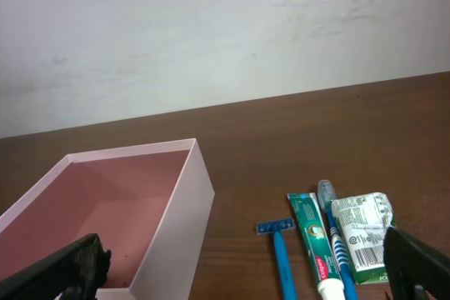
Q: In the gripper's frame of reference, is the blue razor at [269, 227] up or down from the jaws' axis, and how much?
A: Down 13.3 centimetres.
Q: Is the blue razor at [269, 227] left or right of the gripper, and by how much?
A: Right 4.0 centimetres.
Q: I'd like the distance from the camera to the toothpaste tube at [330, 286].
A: 22.0 centimetres.
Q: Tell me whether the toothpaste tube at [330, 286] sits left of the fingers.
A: No.
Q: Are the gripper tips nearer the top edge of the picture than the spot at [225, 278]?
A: Yes.
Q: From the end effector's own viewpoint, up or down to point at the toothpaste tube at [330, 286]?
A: Down.
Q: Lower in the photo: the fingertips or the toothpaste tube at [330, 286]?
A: The toothpaste tube at [330, 286].
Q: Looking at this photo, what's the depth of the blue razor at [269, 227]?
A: 29.9 centimetres.
